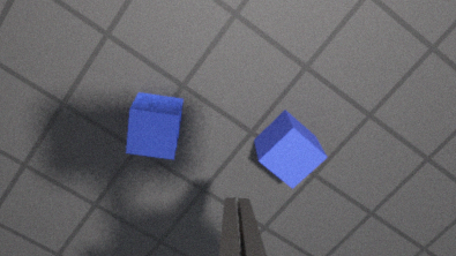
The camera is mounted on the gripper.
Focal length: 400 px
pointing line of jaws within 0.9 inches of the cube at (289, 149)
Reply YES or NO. NO.
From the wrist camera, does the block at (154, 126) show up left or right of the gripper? Left.
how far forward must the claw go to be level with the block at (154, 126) About 7.5 centimeters.
